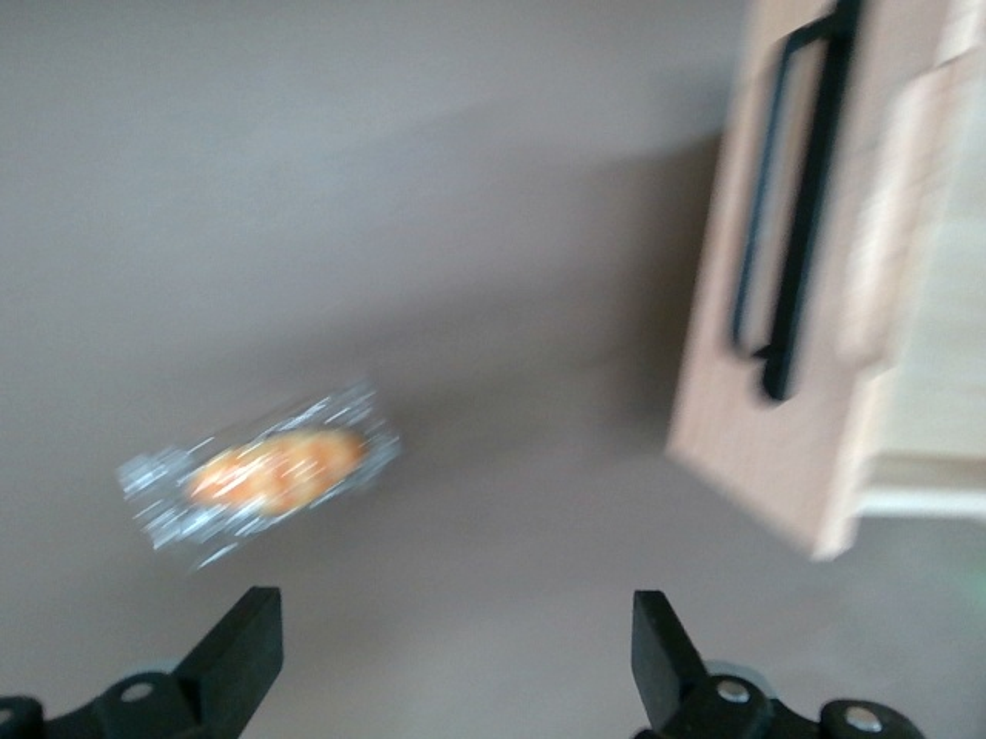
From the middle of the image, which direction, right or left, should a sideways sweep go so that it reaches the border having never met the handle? left
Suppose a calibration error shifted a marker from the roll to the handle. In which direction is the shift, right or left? right
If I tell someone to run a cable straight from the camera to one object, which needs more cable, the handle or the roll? the roll
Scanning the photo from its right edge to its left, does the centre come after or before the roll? before
